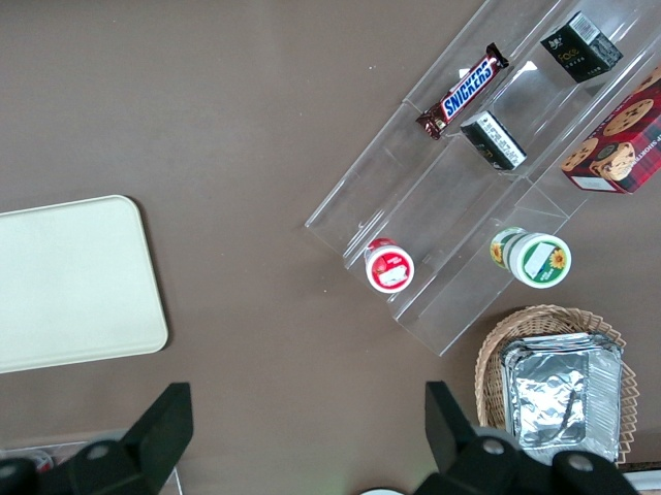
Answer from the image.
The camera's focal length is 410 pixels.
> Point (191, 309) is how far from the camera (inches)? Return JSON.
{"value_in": 25.5}
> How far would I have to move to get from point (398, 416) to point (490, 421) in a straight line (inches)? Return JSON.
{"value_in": 5.6}
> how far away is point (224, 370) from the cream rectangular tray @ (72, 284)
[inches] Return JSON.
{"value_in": 10.7}
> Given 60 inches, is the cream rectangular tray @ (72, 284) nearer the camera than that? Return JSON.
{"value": true}
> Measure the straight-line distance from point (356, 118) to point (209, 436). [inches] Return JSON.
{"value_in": 22.4}
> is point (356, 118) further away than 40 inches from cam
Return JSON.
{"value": false}
